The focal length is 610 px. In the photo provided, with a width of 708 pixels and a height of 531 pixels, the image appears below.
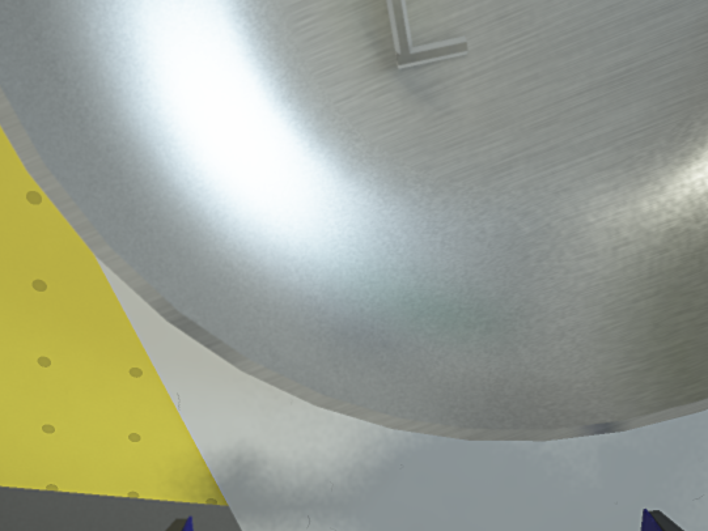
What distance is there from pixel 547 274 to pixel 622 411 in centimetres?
3.3

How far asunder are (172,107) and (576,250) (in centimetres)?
8.9

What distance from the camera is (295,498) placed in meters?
0.184

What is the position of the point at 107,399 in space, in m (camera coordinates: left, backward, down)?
(0.066, -0.166, 0.036)

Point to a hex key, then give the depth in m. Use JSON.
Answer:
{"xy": [402, 25], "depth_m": 0.117}

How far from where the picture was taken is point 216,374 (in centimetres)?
16.2

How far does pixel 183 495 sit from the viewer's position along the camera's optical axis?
183 mm

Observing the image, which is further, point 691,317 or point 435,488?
point 435,488

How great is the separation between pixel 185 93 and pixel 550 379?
0.092m

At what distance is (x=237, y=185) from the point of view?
0.391 feet

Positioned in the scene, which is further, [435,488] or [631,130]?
[435,488]

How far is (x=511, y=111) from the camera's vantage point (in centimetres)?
12.8

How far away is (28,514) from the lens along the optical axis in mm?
1364

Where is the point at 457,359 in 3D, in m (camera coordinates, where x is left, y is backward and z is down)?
(-0.022, -0.128, 0.020)

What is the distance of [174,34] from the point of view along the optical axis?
0.110 m

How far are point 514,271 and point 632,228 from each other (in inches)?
1.09

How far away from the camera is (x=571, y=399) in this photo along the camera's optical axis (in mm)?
124
